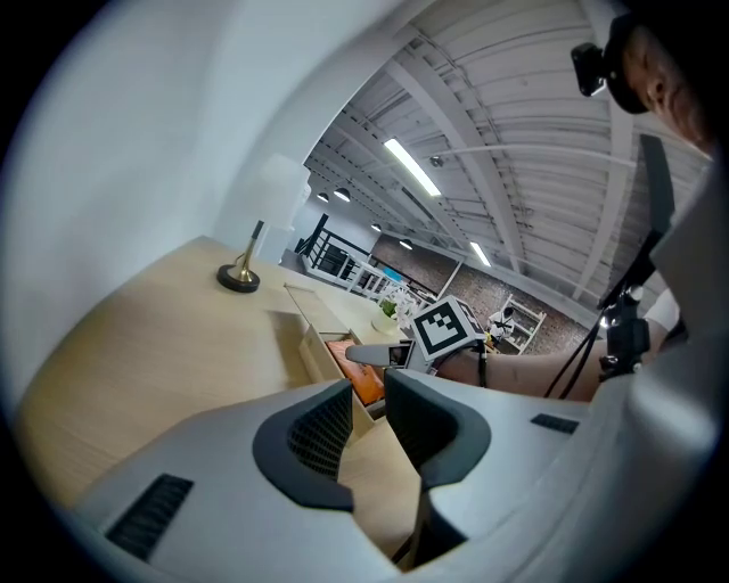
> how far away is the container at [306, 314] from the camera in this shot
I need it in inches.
Maybe 15.1 inches.
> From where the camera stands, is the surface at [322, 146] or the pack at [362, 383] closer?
The pack at [362, 383] sits closer.
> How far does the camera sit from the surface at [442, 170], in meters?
Estimated at 2.367 meters.
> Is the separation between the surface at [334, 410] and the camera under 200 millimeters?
Yes
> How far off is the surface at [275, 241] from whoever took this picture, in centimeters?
About 147.9 centimeters.
